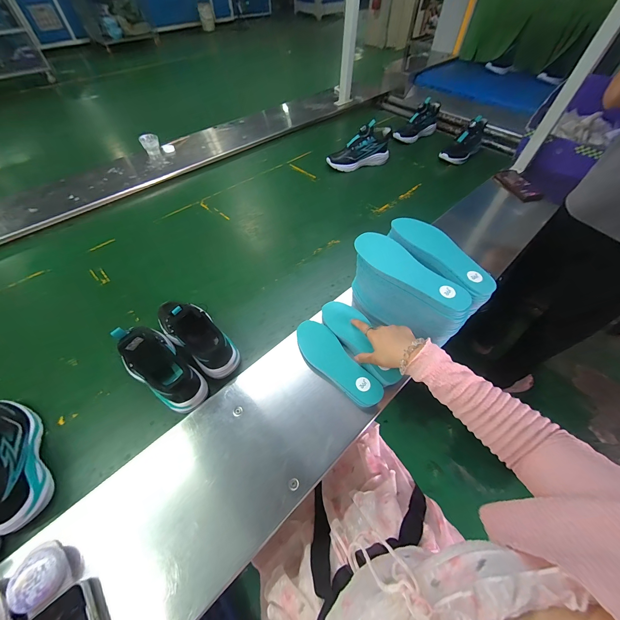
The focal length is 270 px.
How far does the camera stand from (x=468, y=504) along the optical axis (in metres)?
0.940

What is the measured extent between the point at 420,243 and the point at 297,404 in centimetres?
39.3

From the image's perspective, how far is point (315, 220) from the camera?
90.7cm

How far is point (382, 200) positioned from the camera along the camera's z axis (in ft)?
4.129

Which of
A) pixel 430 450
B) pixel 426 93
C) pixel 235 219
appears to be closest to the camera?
pixel 235 219

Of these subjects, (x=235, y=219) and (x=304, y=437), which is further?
(x=235, y=219)

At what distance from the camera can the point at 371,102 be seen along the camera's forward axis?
1419 millimetres

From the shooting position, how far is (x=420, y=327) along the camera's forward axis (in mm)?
525

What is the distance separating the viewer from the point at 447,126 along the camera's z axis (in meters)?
1.252

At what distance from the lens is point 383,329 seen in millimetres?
508

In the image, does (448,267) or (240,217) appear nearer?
(448,267)

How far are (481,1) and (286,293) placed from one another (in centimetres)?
180.3

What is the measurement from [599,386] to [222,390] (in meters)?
1.580

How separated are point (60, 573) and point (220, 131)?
1.352m

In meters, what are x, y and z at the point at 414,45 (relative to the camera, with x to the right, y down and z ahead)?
(0.707, -1.785, 1.821)

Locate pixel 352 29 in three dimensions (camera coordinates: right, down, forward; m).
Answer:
(0.172, -1.144, 1.099)

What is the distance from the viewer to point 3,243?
0.780 m

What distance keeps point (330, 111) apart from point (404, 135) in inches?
18.96

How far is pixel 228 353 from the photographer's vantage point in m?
0.529

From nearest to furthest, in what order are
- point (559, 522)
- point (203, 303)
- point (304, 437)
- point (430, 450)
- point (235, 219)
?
point (559, 522) < point (304, 437) < point (203, 303) < point (235, 219) < point (430, 450)

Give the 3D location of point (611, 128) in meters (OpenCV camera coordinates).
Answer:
(0.975, -0.586, 0.872)

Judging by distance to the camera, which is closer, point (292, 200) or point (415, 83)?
point (292, 200)

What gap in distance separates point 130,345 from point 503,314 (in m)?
1.494
